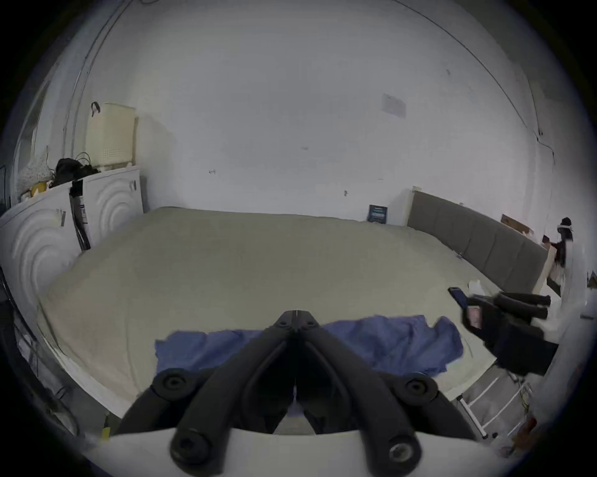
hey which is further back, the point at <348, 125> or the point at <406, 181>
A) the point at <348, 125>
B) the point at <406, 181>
B
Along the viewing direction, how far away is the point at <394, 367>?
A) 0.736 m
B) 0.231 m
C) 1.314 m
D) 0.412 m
B
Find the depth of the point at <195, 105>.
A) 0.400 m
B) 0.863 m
B
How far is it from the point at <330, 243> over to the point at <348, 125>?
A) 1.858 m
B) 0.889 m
B
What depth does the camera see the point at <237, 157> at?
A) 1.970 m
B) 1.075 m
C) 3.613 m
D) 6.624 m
B
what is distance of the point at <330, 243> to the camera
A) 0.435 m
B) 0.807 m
B
